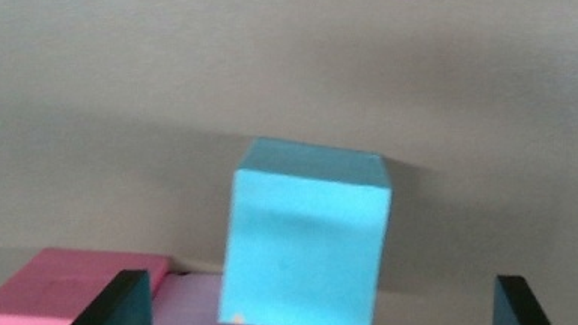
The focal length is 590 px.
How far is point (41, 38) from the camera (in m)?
0.265
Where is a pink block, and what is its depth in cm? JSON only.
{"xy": [35, 304], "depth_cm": 23.2}
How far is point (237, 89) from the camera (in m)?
0.271
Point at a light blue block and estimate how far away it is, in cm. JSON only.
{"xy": [310, 205], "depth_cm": 22.0}
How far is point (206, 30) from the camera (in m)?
0.267
